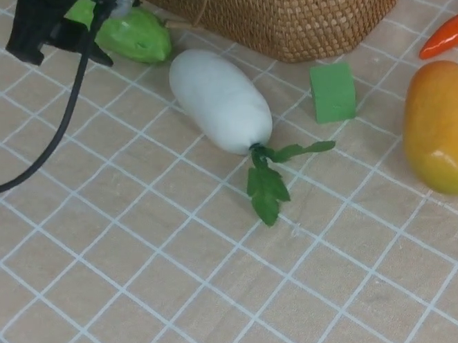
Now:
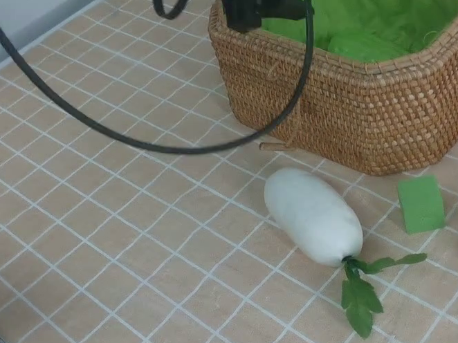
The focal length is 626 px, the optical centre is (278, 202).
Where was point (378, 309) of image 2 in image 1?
[285, 197]
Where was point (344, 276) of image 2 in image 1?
[251, 164]
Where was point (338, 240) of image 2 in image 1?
[246, 126]
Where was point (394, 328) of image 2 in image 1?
[299, 216]
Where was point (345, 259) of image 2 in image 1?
[253, 147]
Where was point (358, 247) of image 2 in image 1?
[266, 135]
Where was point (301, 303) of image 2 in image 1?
[206, 192]
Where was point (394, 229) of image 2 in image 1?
[305, 118]
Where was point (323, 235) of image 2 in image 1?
[231, 121]
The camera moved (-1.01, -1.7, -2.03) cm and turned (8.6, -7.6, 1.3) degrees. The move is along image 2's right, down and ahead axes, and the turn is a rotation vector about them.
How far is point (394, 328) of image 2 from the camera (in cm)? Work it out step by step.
In image 1: (299, 216)
Lens distortion: small
With the camera's turn undone = (299, 216) rotated by (-8.6, 7.6, -1.3) degrees = (386, 311)
Shift in y = 311 - 328 = -17 px
Pixels from centre = 311 - 202 = 109 px
Depth = (focal length · move down - pixels from centre · move ahead) / shift = (626 · (-1.7) - 109 · (-2.03)) / (-17) = (-1064.2 - (-221.27)) / (-17) = -842.93 / (-17) = 49.6 cm
